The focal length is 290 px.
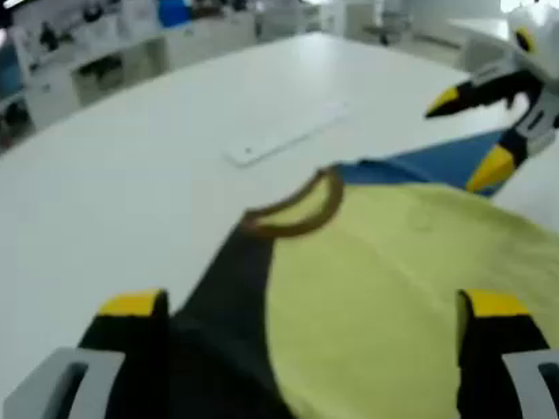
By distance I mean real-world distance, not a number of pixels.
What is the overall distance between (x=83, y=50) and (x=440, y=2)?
190.02 inches

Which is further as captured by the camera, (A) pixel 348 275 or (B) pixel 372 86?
(B) pixel 372 86

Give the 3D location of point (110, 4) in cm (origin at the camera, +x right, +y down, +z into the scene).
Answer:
(-331.4, -358.1, 365.4)

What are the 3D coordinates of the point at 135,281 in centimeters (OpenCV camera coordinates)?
(-15.9, 8.2, 28.3)

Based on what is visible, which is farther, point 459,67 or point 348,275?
point 459,67

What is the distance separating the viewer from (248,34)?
6.973 feet

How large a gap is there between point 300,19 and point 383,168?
2049 mm

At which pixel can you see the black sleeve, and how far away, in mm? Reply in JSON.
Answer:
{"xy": [217, 330], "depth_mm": 240}

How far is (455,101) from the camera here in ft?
0.734

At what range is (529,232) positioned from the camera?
0.848 ft

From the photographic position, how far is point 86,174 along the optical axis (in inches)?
17.19

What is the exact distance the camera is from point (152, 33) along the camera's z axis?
5.724 feet

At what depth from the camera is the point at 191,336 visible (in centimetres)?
23.6

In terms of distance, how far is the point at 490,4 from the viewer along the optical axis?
255.9cm

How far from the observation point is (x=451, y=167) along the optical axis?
36.6cm

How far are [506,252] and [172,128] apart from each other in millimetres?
578

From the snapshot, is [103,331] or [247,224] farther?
[247,224]

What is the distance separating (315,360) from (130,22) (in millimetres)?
2383
